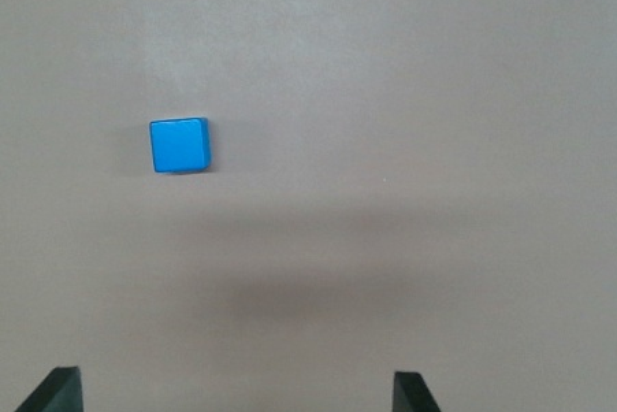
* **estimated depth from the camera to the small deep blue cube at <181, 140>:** 51.0 cm
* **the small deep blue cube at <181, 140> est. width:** 5.4 cm
